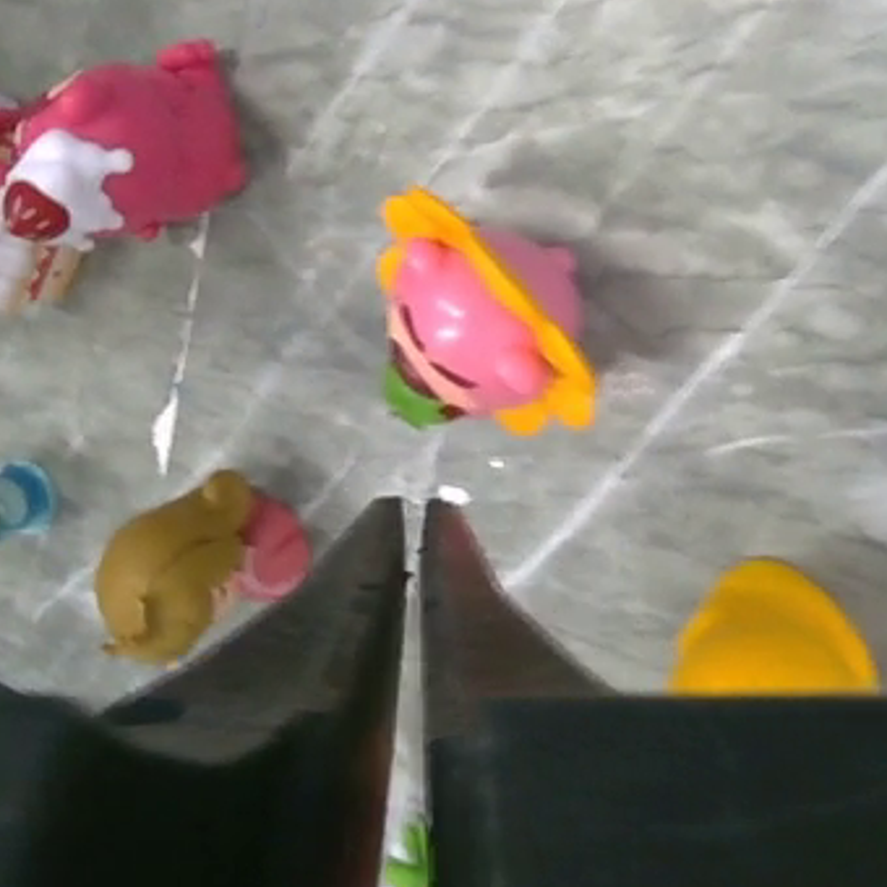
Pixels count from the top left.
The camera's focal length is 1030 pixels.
What's the range from the camera to the pink-yellow toy at [483, 298] in inches?
7.2
The pink-yellow toy at [483, 298] and the pink plastic toy at [129, 150]: distance in inches?
3.4
Tell me the width of the pink plastic toy at [129, 150] in the real world. (Unit: inches)
1.4
